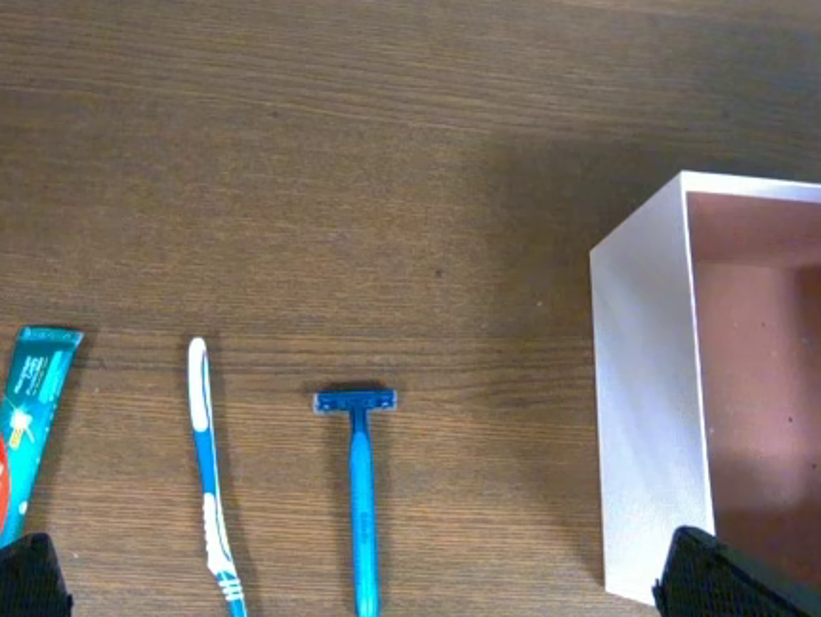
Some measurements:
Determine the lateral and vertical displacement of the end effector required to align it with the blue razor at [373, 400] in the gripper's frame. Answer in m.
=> 0.003 to the right and 0.094 down
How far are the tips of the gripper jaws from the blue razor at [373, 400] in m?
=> 0.226
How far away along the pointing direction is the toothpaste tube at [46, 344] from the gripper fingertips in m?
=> 0.210
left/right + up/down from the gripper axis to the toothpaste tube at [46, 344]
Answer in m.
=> 0.163 to the left and 0.065 down
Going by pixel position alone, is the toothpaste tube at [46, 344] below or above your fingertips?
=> above
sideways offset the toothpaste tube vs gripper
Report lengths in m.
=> 0.163 to the left
